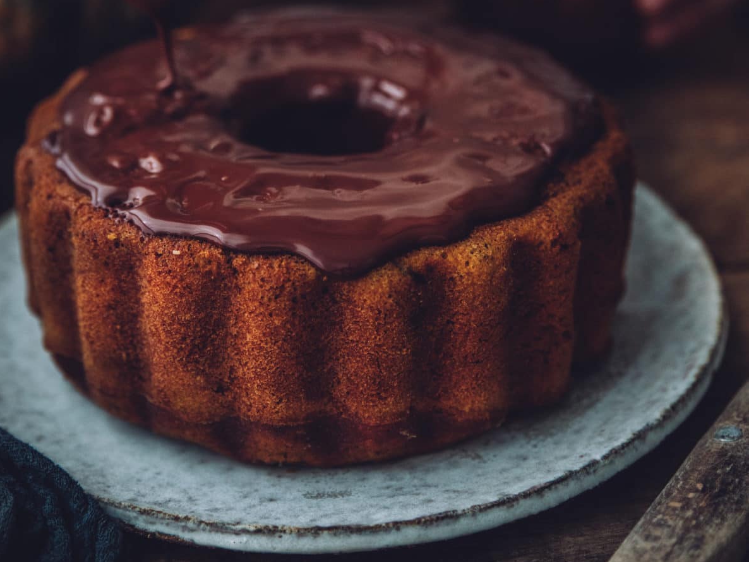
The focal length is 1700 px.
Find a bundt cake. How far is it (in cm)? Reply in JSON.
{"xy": [326, 236], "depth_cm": 54.1}
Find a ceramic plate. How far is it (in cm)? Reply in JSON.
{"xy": [382, 491], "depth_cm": 55.0}
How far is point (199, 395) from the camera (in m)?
0.564
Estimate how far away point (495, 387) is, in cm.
56.8
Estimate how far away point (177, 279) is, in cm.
55.3
